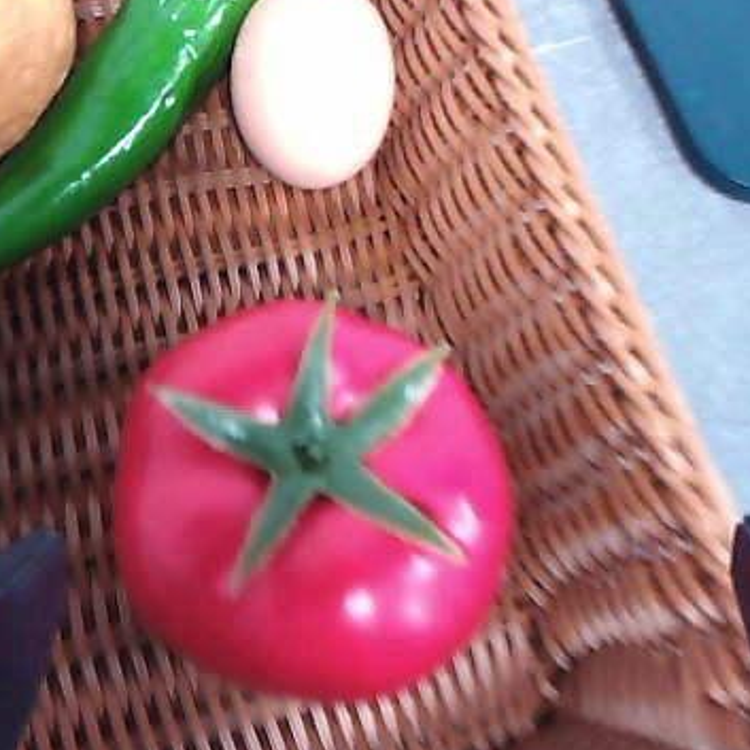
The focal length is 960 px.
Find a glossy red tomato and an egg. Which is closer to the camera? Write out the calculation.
Glossy red tomato: at (351, 608), depth ≈ 17.1 cm
Egg: at (313, 73), depth ≈ 24.4 cm
Depths: 17.1 < 24.4
Answer: glossy red tomato
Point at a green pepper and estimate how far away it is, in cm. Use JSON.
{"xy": [158, 60], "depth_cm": 25.3}
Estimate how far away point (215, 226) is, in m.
0.268
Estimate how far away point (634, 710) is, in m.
0.210
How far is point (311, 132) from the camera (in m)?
0.247
